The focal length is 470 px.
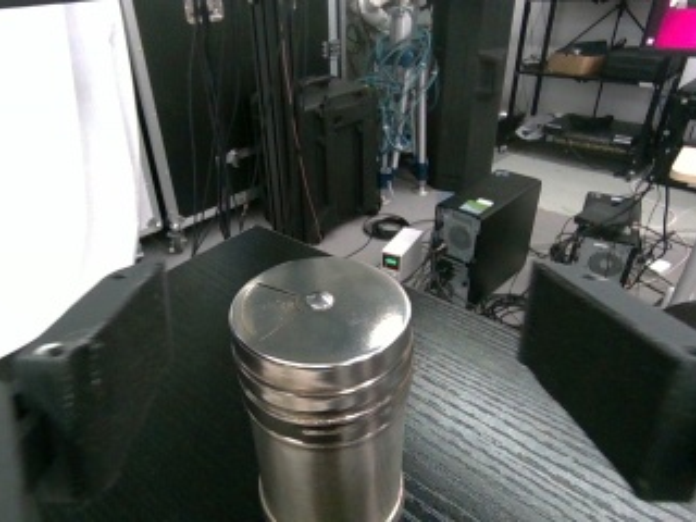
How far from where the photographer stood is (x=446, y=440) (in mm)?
170

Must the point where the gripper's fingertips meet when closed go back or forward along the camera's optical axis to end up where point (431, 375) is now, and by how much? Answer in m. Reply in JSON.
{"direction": "forward", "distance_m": 0.083}

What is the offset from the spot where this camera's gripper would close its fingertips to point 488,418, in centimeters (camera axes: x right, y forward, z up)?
(5.3, 6.5, -5.1)

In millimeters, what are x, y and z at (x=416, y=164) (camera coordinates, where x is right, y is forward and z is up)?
(333, 2389, 481)

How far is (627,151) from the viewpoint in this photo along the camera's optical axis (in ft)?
8.178

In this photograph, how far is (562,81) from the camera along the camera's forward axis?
2.850 meters

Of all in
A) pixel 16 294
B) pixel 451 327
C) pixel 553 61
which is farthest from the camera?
pixel 553 61

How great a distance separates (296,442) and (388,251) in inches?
61.45

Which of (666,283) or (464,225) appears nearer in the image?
(464,225)

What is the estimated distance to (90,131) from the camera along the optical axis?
1.490 m

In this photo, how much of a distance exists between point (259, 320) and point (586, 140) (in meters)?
2.894

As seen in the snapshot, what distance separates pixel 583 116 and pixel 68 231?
2701 mm

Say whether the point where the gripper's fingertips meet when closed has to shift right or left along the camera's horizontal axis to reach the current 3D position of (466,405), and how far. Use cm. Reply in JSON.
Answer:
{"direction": "right", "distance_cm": 4.6}

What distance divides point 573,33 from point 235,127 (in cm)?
203.1

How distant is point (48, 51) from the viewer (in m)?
1.345

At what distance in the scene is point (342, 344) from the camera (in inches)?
3.81

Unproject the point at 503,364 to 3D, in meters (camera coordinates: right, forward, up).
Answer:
(0.064, 0.203, -0.043)

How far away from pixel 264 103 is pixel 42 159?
78.8cm

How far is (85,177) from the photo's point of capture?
1530 millimetres

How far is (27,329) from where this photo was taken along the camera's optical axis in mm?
1508

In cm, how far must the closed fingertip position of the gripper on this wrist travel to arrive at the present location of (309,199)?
180.8

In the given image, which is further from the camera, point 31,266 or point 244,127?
point 244,127

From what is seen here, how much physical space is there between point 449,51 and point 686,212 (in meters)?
1.272

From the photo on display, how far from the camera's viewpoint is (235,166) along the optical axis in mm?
1993

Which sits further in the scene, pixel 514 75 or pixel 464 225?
pixel 514 75

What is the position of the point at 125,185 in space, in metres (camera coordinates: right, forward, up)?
(-0.783, 1.588, 0.264)

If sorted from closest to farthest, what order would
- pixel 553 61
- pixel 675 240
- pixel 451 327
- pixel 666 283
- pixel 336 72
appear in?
pixel 451 327 → pixel 666 283 → pixel 675 240 → pixel 336 72 → pixel 553 61
